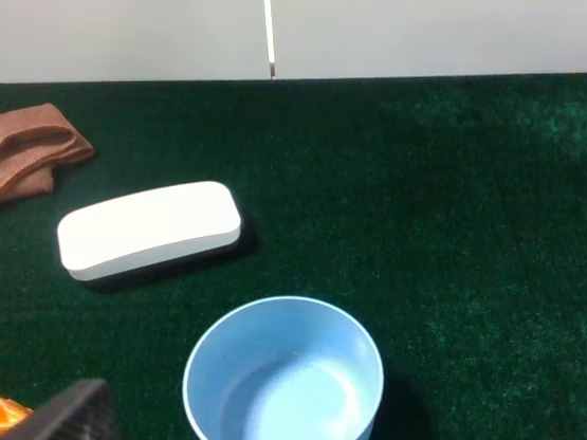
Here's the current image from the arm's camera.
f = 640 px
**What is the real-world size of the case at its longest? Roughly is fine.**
5 in

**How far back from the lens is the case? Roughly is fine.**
19 in

